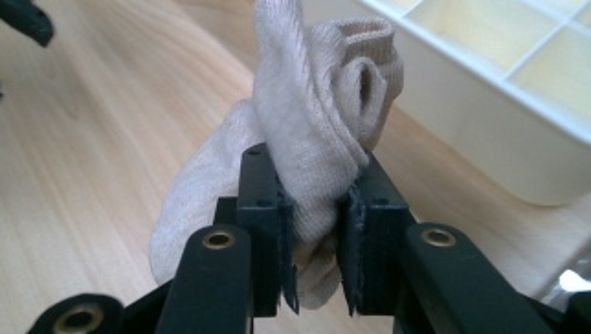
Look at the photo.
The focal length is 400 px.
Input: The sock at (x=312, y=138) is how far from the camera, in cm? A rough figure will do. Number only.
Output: 8
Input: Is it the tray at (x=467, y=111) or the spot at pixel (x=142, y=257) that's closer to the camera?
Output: tray at (x=467, y=111)
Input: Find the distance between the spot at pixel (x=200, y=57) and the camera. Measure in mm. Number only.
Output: 271
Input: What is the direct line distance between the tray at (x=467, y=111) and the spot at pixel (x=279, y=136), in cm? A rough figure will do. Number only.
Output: 12
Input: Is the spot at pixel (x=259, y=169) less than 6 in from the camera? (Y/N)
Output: Y.
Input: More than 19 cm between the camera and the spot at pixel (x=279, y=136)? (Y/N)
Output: N.
